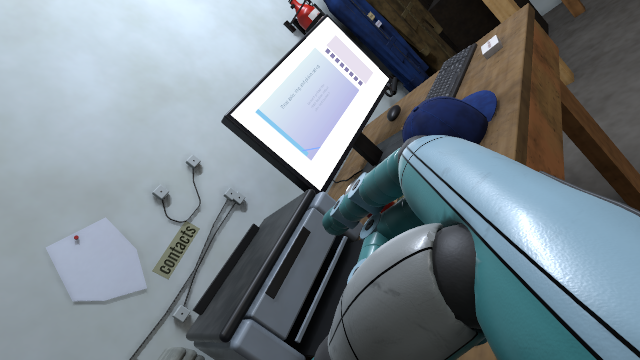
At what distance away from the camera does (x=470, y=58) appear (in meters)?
1.068

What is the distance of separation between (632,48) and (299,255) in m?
2.137

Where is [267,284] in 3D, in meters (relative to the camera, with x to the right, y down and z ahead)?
(-0.105, 0.208, 0.665)

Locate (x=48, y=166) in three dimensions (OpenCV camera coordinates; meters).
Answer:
(-0.717, -0.036, 0.881)

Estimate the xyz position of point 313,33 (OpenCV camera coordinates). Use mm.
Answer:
(-20, -460, 1049)

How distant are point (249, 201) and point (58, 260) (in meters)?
0.536

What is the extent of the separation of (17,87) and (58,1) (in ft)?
1.126

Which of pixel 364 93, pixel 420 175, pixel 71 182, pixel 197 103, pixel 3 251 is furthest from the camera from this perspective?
pixel 197 103

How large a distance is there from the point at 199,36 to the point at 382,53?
90.6 centimetres

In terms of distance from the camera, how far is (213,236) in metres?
1.041

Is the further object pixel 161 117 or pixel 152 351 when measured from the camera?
pixel 161 117

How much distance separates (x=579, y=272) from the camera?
5.8 cm

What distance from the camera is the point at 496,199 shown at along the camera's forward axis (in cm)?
8.1

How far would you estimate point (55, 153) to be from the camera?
2.955 ft

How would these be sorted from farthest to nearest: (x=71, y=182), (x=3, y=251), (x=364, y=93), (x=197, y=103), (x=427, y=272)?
(x=197, y=103) → (x=364, y=93) → (x=71, y=182) → (x=3, y=251) → (x=427, y=272)

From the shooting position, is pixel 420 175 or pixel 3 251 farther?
pixel 3 251

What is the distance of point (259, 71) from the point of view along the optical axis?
1.398m

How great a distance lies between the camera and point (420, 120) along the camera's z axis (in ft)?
2.351

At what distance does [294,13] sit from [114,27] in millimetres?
841

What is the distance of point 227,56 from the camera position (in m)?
1.336

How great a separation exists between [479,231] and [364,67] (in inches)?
44.10

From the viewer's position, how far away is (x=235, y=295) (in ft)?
2.289

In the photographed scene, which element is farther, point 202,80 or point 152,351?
point 202,80
